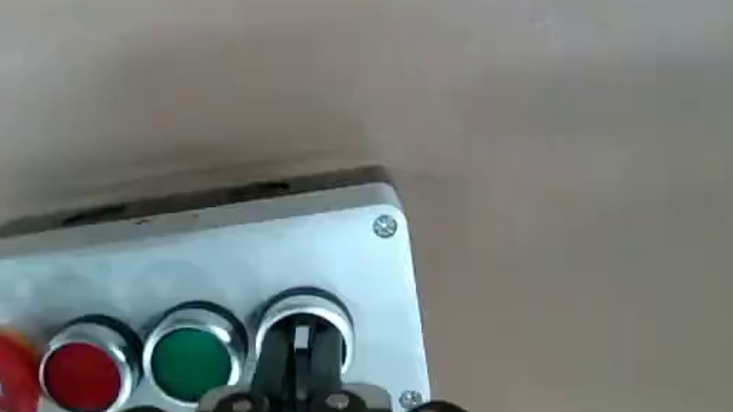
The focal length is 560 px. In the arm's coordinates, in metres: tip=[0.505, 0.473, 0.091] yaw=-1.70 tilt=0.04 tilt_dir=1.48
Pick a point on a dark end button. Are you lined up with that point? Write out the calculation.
Dark end button: pixel (303, 332)
Where the gripper would land: (324, 268)
Offset right in the picture ≈ -0.001 m
Offset up in the picture ≈ 0.007 m (measured parallel to the ground, though from here the point appears below the landing spot)
Picture right, in the arm's axes = (cos(yaw), sin(yaw)) = (cos(-1.70), sin(-1.70)) = (-0.129, -0.992)
Picture up, in the arm's axes = (-sin(yaw), cos(yaw)) = (0.992, -0.129)
Move = offset right × picture right + offset up × picture up = -0.001 × (-0.129, -0.992) + 0.007 × (0.992, -0.129) = (0.007, 0.000) m
Goal = tip + move = (0.505, 0.473) + (0.007, 0.000) = (0.512, 0.473) m
Distance to move = √(0.007² + 0.000²) = 0.007 m
Lined up (within 0.02 m)? 0.007 < 0.02, so yes
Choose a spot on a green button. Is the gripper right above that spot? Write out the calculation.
Green button: pixel (195, 356)
Where the gripper would land: (324, 268)
Offset right in the picture ≈ -0.030 m
Offset up in the picture ≈ 0.000 m
Picture right, in the arm's axes = (cos(yaw), sin(yaw)) = (cos(-1.70), sin(-1.70)) = (-0.129, -0.992)
Picture up, in the arm's axes = (-sin(yaw), cos(yaw)) = (0.992, -0.129)
Move = offset right × picture right + offset up × picture up = -0.030 × (-0.129, -0.992) + 0.000 × (0.992, -0.129) = (0.004, 0.030) m
Goal = tip + move = (0.505, 0.473) + (0.004, 0.030) = (0.509, 0.503) m
Distance to move = √(0.004² + 0.030²) = 0.030 m
Lined up (within 0.02 m)? 0.030 ≥ 0.02, so no
